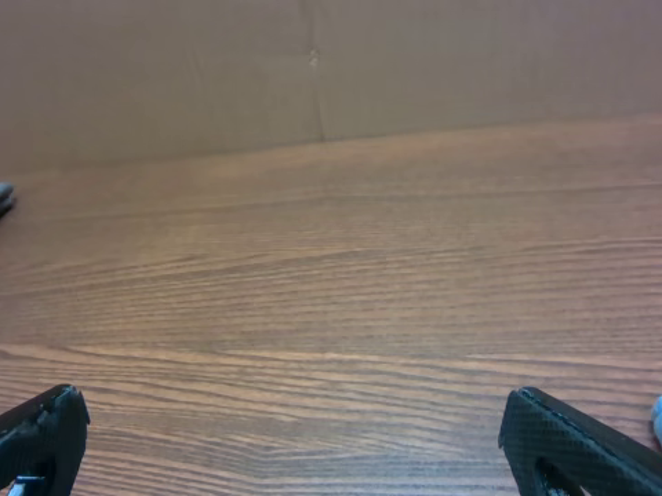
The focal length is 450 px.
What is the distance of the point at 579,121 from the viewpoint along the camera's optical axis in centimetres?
56.5

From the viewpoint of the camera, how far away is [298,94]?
588 millimetres

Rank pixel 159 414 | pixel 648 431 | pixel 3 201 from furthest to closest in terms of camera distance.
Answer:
pixel 3 201 → pixel 159 414 → pixel 648 431

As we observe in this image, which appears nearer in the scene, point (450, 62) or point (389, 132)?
point (450, 62)

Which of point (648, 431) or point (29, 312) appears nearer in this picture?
point (648, 431)

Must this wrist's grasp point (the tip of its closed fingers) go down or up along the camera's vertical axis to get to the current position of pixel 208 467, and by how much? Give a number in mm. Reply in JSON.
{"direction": "down", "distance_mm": 96}

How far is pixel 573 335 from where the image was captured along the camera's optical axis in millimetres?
308

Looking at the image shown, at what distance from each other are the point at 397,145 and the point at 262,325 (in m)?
0.34

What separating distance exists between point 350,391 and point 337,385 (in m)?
0.01

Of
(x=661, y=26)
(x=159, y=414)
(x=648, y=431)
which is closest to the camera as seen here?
(x=648, y=431)

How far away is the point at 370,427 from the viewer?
270 mm

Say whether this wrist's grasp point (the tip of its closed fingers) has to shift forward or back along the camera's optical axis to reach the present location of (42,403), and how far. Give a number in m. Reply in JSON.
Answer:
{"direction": "back", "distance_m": 0.018}

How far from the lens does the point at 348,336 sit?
1.084 feet

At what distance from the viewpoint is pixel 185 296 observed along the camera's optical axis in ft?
1.28

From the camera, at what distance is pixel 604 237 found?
0.39 metres

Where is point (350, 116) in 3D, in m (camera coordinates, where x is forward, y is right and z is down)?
(0.600, 0.025, -0.176)

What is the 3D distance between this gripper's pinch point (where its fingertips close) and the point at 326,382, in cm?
21.2

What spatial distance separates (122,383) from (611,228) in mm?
413

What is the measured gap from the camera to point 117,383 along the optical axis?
1.043 ft

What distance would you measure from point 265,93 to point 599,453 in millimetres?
588

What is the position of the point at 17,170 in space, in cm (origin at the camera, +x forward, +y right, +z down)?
(70.8, -53.0, -13.2)

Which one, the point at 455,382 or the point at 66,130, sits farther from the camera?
the point at 66,130

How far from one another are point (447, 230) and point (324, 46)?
0.953 feet

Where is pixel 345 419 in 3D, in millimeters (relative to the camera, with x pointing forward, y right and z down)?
(276, 8, 105)

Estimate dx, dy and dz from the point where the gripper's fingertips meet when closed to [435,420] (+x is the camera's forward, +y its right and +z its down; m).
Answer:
(0.174, 0.069, 0.067)

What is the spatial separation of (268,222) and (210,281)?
0.10 m

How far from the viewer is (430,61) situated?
55.0cm
